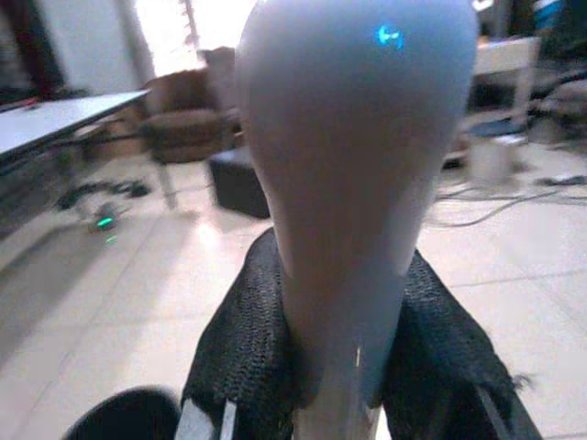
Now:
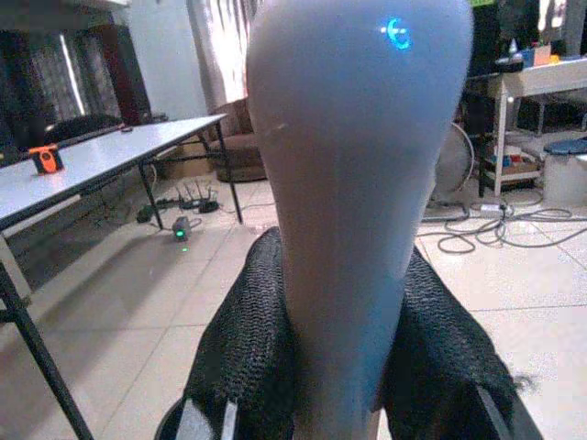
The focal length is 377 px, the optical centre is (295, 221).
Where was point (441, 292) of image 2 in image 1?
on the gripper
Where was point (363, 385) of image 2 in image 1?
on the gripper
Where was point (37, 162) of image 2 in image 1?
out of view
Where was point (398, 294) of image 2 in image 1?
on the gripper
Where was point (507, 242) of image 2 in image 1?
[435, 221]
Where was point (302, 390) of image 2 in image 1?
on the gripper
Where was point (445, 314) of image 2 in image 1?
on the gripper
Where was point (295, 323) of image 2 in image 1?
on the gripper
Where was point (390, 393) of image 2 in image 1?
on the gripper
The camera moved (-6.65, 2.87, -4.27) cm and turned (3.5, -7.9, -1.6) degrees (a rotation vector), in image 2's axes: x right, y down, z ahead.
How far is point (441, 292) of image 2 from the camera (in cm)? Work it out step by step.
Match in image 1: it moves with the camera, so can't triangulate
Depth ≈ 6.7 cm
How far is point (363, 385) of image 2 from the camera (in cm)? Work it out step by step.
Match in image 1: it moves with the camera, so can't triangulate
Depth ≈ 6.4 cm
